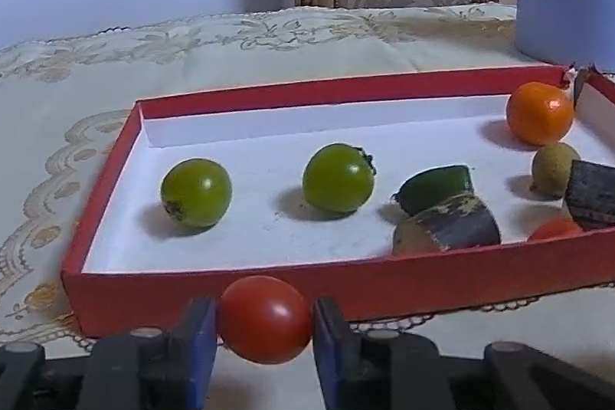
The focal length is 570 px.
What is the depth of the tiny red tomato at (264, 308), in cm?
14.9
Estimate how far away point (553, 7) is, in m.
0.466
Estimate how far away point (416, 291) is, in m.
0.207
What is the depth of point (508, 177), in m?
0.305
